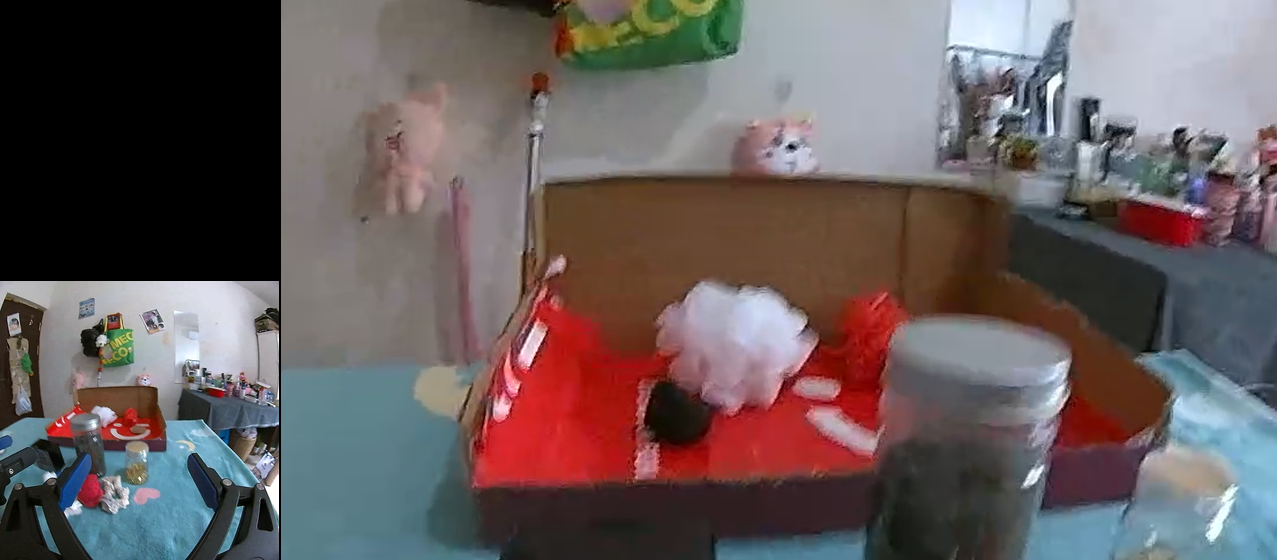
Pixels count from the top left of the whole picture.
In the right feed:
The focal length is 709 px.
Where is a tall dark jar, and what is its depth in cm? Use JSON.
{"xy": [959, 487], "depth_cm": 21.1}
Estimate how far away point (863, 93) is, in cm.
136.8
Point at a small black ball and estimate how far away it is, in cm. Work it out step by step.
Position in the image: (675, 412)
Edge pixels: (645, 400), (704, 437)
Size in the image = √((704 - 645)² + (437 - 400)²) = 70 px
True size ≈ 4.0 cm
Depth = focal length · true size / size in the image = 709 · 4.0 / 70 = 40.5 cm
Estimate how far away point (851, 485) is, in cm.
31.6
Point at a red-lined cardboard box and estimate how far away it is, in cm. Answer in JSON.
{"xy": [808, 487], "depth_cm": 31.1}
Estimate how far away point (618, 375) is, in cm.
48.6
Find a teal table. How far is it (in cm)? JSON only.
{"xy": [301, 498], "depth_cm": 29.1}
